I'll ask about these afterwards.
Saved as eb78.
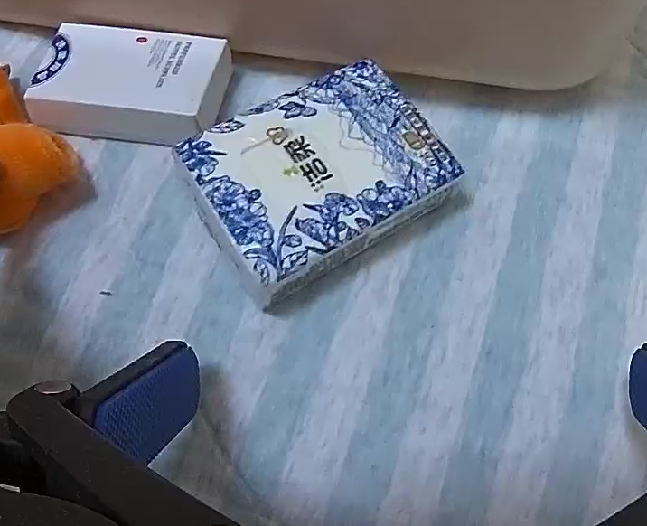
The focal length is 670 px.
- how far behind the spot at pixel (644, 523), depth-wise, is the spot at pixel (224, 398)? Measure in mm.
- The spot at pixel (224, 398) is farther by 103 millimetres.
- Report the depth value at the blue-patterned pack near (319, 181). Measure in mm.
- 165 millimetres or so.
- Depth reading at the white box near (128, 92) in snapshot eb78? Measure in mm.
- Depth: 182 millimetres.
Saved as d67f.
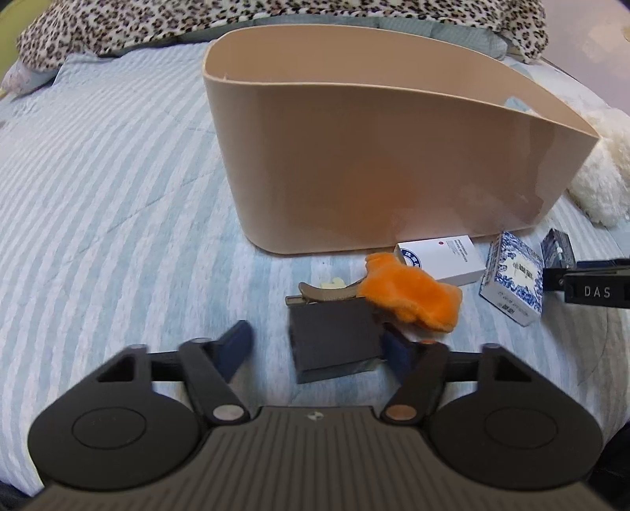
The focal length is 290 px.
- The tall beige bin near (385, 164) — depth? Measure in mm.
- 128 millimetres or so.
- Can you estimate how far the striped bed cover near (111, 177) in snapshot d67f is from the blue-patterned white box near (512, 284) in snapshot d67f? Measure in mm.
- ~334 millimetres
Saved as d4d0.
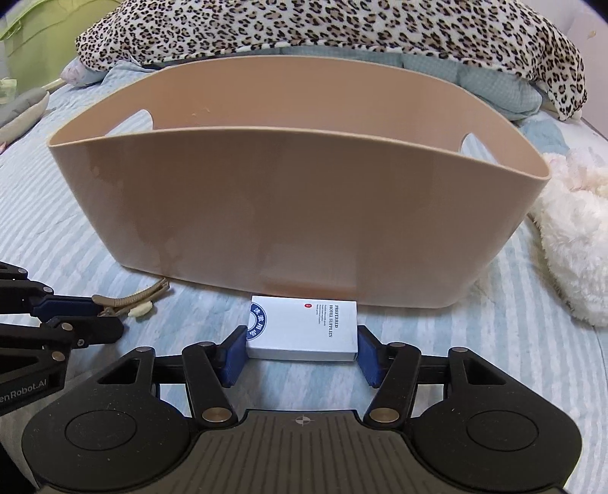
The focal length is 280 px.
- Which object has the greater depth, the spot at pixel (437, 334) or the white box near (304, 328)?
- It would be the spot at pixel (437, 334).
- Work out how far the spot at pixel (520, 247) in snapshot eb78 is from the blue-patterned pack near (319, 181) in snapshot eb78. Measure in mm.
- It comes to 58 millimetres.
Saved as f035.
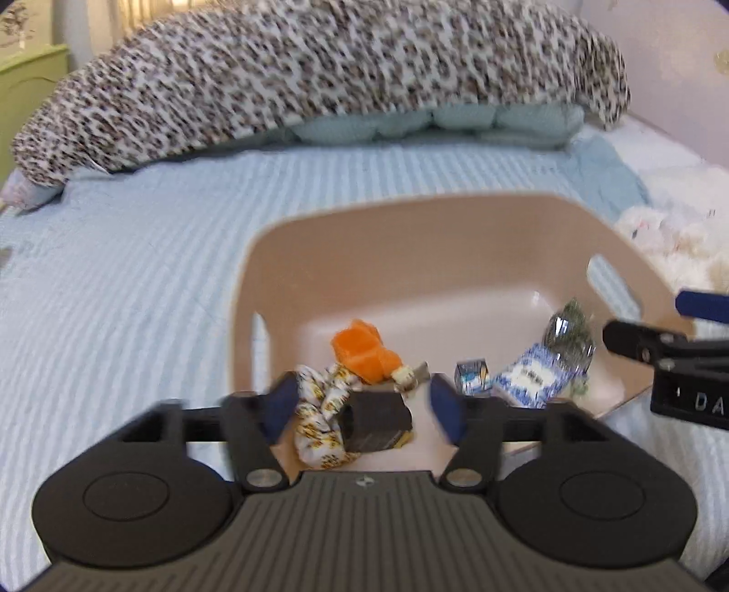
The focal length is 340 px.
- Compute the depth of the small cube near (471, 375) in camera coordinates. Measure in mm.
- Estimated at 253 millimetres.
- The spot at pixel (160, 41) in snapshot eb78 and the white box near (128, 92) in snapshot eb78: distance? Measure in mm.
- I'd say 20 millimetres.
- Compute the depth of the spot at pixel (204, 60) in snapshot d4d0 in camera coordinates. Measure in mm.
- 215 millimetres.
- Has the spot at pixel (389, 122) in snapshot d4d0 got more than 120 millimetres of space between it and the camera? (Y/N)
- Y
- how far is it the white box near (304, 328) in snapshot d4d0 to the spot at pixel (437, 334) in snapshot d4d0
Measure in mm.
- Roughly 96 millimetres in a straight line.
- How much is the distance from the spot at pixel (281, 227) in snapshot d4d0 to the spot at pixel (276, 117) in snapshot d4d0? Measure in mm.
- My estimate is 192 millimetres.
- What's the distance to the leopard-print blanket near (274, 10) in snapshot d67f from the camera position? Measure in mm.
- Close to 474 millimetres.
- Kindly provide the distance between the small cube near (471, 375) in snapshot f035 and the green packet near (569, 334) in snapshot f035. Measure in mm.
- Roughly 103 millimetres.
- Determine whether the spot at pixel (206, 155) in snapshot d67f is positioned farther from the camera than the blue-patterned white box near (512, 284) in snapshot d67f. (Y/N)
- Y
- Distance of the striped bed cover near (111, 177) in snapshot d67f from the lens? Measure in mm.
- That's 217 millimetres.
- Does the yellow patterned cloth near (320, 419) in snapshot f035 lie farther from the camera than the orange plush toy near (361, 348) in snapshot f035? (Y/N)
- N
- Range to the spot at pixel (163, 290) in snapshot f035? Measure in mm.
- Estimated at 335 millimetres.
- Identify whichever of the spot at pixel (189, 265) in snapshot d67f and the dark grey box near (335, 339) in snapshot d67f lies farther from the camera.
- The spot at pixel (189, 265) in snapshot d67f is more distant.
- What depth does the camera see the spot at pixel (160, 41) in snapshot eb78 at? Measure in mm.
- 189 millimetres from the camera.
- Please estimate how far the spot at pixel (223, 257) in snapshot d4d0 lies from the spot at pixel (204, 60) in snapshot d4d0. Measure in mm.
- Approximately 219 millimetres.
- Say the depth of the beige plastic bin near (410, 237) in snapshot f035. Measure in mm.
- Close to 275 millimetres.
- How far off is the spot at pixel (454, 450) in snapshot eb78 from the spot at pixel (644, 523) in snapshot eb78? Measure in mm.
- It comes to 98 millimetres.
